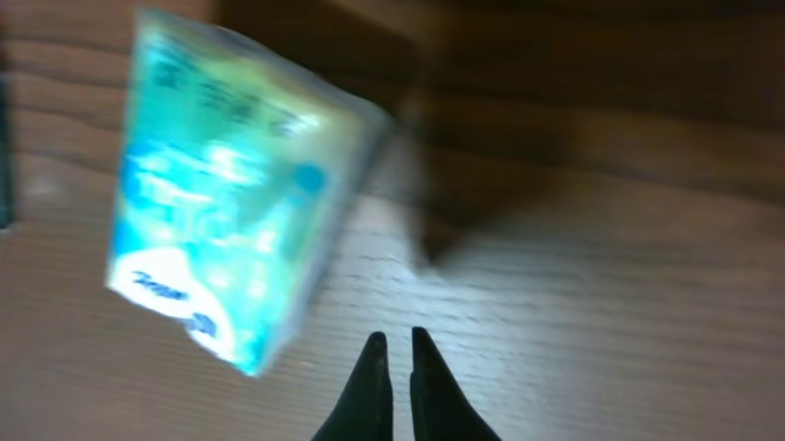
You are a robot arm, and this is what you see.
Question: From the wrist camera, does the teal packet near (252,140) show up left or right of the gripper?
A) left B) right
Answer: A

